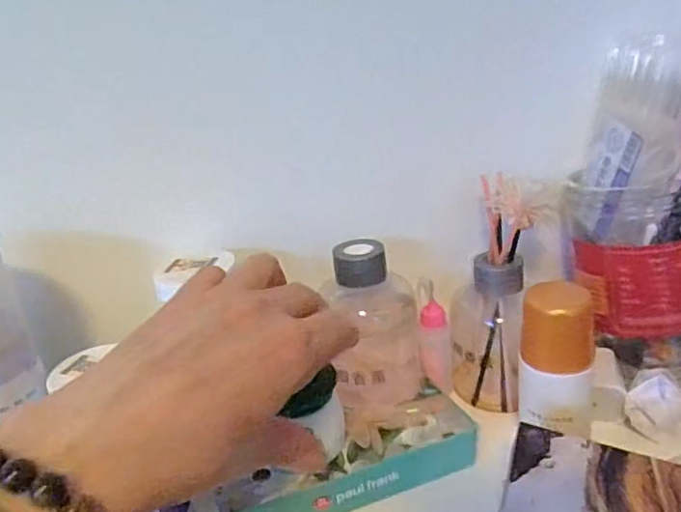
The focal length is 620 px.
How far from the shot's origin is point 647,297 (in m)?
0.369

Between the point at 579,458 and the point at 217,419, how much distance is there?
0.165 metres

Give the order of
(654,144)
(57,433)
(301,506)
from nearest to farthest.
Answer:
(57,433), (301,506), (654,144)

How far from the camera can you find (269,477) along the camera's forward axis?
326 millimetres

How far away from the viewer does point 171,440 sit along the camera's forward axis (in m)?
0.201

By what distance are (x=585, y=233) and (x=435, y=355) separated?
124 mm

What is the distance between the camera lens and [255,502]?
308 mm

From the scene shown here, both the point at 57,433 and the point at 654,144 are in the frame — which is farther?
the point at 654,144

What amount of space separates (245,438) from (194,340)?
0.040 m

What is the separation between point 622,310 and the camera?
1.250 ft

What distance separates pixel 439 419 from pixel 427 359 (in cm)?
5.2

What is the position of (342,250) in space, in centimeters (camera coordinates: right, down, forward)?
(0.1, -0.3, 35.1)

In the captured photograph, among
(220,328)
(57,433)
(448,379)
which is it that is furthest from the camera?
(448,379)

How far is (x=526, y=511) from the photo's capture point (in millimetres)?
264

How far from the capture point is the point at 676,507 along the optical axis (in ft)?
0.851

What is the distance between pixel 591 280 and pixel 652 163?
0.081 metres

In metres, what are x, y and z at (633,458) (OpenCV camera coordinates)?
(0.130, 0.090, 0.277)

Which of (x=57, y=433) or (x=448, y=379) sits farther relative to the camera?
(x=448, y=379)

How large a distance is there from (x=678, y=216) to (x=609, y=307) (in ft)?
0.224

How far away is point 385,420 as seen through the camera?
13.80 inches

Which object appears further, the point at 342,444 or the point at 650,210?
the point at 650,210

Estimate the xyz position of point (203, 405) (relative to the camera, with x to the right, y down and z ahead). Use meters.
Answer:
(-0.047, 0.051, 0.212)

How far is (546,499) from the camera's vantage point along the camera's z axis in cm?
26.6
